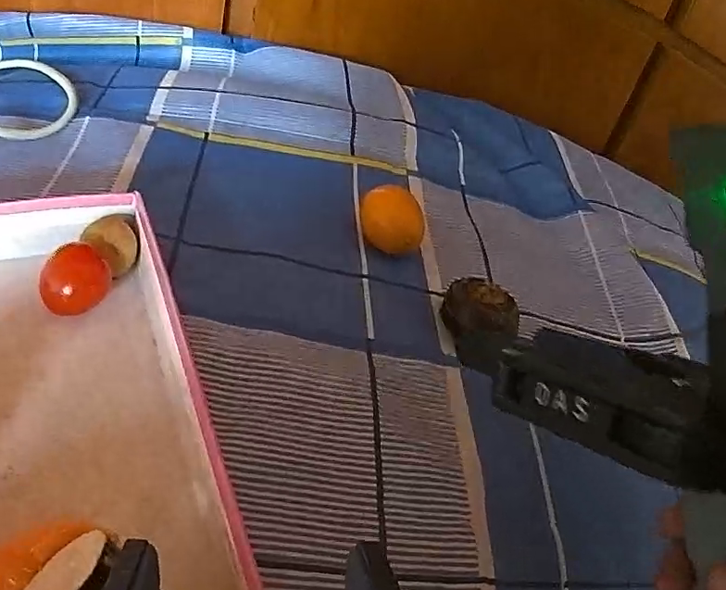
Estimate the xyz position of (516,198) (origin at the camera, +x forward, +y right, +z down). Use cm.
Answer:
(41.1, 11.5, -7.4)

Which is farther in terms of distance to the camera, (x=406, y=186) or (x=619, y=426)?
(x=406, y=186)

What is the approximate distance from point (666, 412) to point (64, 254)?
0.711 ft

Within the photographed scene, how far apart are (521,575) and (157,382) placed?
0.161m

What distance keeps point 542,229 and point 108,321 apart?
0.981ft

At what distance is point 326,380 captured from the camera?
23.7 cm

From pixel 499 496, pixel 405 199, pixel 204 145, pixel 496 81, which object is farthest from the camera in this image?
pixel 496 81

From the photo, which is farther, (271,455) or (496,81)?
(496,81)

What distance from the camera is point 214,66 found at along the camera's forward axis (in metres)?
0.444

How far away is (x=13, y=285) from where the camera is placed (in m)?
0.214

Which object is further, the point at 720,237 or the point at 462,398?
the point at 462,398

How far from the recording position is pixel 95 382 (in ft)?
0.639

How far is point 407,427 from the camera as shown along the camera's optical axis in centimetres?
23.3

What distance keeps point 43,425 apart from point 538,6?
503mm

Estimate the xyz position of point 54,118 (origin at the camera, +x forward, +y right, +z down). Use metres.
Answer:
(0.326, -0.195, -0.127)

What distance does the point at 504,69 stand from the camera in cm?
49.9

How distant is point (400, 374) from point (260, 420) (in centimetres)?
7.2

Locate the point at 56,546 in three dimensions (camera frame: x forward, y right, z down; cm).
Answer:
(12.9, -8.3, 6.8)

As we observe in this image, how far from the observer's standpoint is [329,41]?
46.9 centimetres

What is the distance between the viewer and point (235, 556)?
5.55 inches

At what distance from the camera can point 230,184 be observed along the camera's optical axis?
32.0 cm

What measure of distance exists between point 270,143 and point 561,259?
20.7 cm

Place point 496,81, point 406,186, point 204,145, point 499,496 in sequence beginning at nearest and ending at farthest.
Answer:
1. point 499,496
2. point 204,145
3. point 406,186
4. point 496,81
